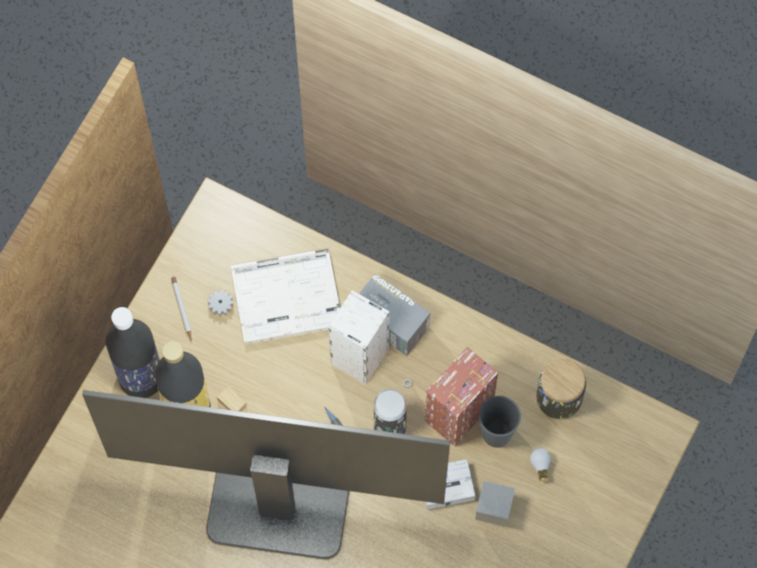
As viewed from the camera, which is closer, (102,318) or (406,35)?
(406,35)

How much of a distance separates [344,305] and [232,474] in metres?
0.321

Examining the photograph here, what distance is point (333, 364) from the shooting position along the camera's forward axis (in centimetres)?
385.5

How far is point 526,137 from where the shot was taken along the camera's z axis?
4035mm

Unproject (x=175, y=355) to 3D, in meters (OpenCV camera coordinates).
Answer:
(-0.310, 0.109, 3.551)

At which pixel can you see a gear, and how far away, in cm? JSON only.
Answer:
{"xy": [220, 303], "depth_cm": 388.0}

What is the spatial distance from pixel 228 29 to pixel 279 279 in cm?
110.0

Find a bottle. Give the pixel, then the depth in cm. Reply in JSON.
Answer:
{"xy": [181, 377], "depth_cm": 361.8}

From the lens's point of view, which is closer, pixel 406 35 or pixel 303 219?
pixel 406 35

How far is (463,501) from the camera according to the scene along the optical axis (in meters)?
3.776

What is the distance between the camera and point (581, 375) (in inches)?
147.59

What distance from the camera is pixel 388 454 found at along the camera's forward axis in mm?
3414

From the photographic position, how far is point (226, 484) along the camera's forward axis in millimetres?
3781

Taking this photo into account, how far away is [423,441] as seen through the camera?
3327mm

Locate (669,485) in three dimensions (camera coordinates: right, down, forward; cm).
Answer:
(56.6, 39.2, 452.6)

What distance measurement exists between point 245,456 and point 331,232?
4.038 feet

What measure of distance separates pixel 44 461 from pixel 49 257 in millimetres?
337

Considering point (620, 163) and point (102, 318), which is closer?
point (620, 163)

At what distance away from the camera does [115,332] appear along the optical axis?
3.633m
